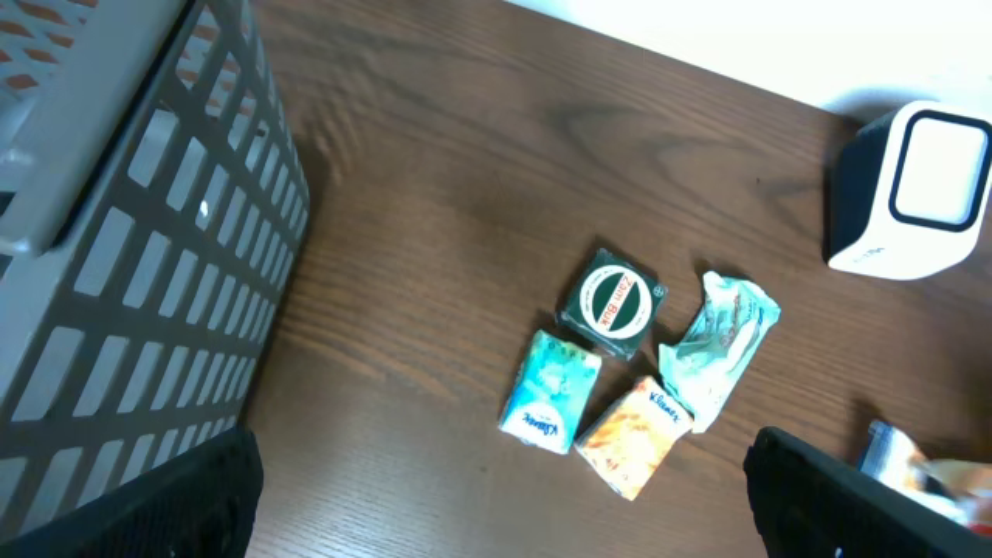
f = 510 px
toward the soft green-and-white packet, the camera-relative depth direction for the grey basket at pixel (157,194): farther
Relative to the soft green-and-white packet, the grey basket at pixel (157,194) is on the left in the image.
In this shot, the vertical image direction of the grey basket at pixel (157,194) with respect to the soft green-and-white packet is up.
